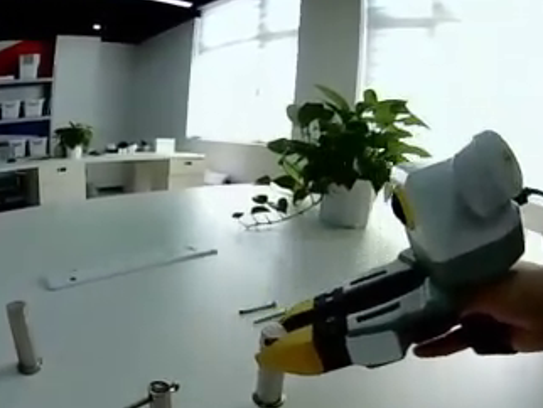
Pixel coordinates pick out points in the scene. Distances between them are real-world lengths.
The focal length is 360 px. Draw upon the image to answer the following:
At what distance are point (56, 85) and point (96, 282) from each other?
5.456m

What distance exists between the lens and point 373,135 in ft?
2.773

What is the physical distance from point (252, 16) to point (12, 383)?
13.533 feet

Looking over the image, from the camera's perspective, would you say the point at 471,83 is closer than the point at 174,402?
No

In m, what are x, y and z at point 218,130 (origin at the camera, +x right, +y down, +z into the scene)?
(-0.598, -0.871, 4.106)

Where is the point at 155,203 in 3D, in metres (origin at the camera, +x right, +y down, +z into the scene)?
(-0.327, -0.009, 0.986)

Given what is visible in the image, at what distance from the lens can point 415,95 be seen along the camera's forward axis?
2452mm

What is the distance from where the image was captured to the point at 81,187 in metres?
2.740

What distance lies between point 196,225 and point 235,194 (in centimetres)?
44.6

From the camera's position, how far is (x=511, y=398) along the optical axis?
0.882 ft

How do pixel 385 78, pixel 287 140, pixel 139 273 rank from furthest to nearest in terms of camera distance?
pixel 385 78 → pixel 287 140 → pixel 139 273

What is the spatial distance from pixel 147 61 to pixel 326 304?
5.862m

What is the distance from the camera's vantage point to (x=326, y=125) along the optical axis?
90.0 cm

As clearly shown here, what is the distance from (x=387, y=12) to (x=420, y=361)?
2.924m

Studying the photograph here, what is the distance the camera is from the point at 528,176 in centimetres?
190.0

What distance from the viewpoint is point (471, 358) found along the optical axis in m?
0.344

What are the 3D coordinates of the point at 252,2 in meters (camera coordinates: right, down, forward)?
(-0.144, -2.330, 3.628)

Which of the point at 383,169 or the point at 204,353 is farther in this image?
the point at 383,169

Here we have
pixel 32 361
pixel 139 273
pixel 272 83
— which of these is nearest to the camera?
pixel 32 361

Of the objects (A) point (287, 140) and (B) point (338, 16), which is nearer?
(A) point (287, 140)

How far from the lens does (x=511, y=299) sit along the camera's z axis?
0.163 metres

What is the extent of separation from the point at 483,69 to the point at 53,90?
5290 mm

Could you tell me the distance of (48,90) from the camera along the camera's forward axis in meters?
4.481
